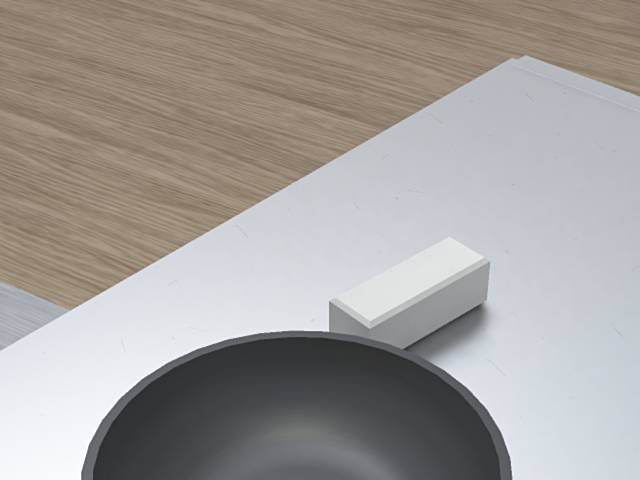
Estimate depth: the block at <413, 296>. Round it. 40 cm
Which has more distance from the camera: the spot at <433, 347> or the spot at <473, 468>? the spot at <433, 347>
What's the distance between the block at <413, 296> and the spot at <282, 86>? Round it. 249 cm
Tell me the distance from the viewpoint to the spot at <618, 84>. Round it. 287 cm
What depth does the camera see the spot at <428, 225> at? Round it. 47 cm
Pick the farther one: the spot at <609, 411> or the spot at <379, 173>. the spot at <379, 173>
